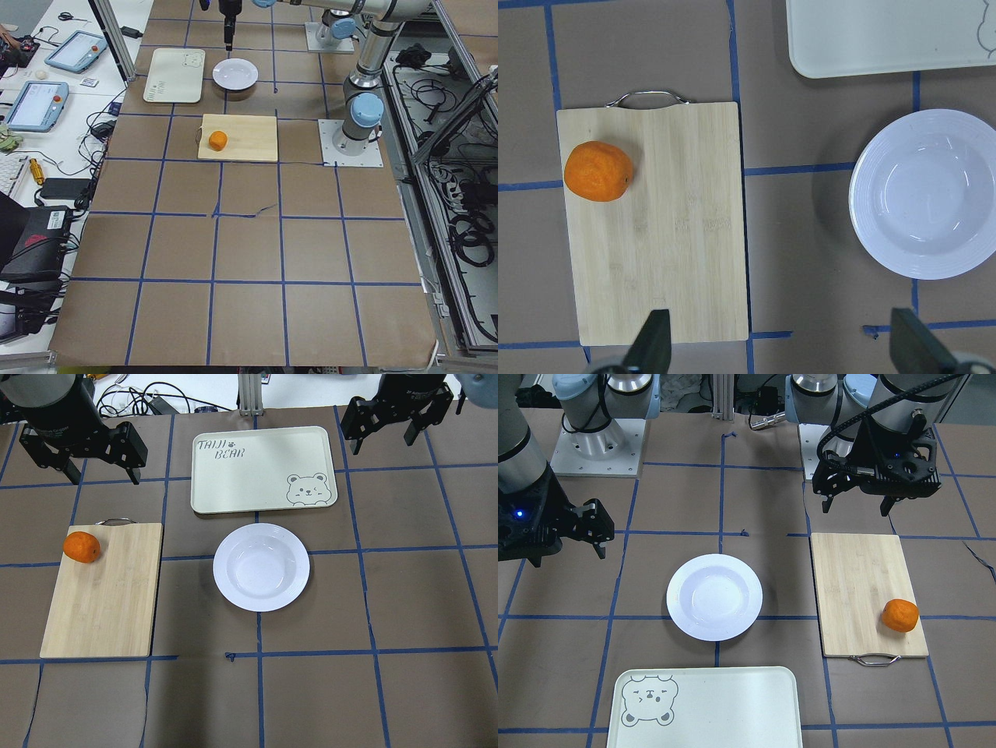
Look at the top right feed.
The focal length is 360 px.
The depth at the orange at (597, 170) is 41.9 centimetres.
The depth at the spot at (585, 51) is 47.1 centimetres.
The depth at the spot at (764, 92) is 47.8 centimetres.
The depth at the spot at (729, 337) is 51.1 centimetres.
The depth at the spot at (602, 304) is 50.5 centimetres.
